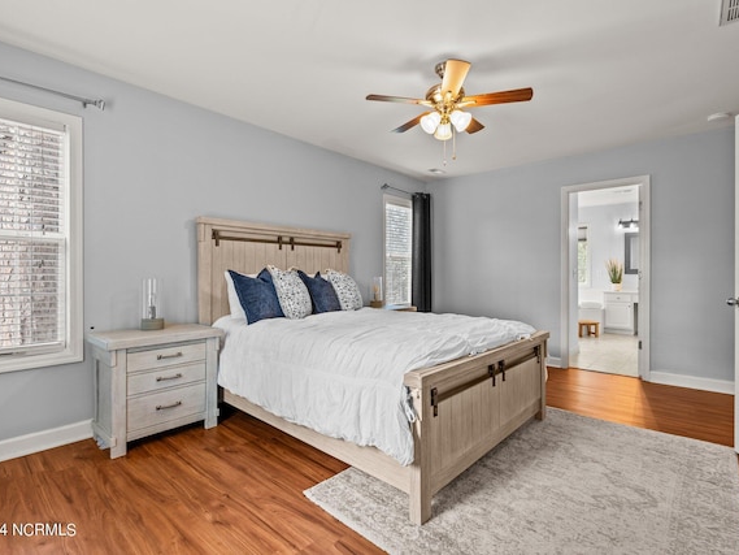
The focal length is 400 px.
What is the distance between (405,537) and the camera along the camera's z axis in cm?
172

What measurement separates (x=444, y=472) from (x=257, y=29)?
104 inches

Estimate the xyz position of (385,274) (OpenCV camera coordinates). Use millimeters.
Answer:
(215, -37, 5376)

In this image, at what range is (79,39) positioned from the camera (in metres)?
2.46

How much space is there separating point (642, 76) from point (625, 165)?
6.05 ft

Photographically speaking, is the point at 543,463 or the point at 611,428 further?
the point at 611,428

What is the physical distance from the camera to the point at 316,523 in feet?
6.03

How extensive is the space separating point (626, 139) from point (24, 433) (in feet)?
18.8

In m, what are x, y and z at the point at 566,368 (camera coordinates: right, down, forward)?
(2.39, 1.10, 4.77)

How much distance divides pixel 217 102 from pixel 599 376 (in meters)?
4.76

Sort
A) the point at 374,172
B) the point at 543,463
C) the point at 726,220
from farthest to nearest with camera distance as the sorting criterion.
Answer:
the point at 374,172 > the point at 726,220 > the point at 543,463

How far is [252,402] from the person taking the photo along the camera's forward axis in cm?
277

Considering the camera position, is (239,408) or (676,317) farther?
(676,317)

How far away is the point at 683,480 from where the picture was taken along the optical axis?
2183 mm

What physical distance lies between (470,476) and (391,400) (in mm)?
804

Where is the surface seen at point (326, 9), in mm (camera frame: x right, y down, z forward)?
(-228, -1434, 2128)

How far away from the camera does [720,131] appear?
384cm

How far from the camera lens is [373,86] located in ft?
9.78

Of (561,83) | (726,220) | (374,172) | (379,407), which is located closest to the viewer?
(379,407)

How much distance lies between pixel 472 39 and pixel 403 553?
2.70m

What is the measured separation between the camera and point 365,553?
64.6 inches

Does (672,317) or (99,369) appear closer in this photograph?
(99,369)

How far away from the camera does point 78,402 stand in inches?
109
